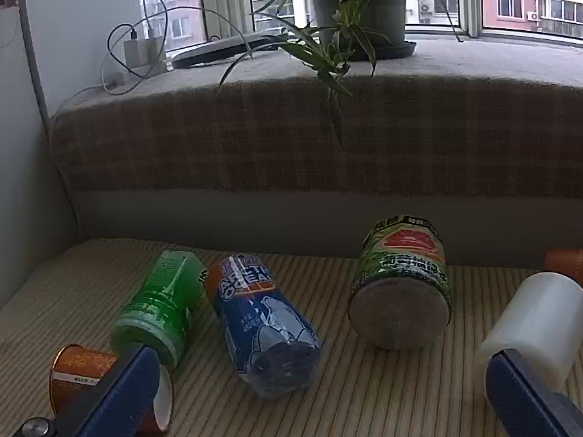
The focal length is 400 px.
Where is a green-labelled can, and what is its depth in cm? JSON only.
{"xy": [400, 307], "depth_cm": 29.9}
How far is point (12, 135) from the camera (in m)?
0.461
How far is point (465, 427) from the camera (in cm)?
25.2
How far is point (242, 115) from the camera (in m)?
0.439
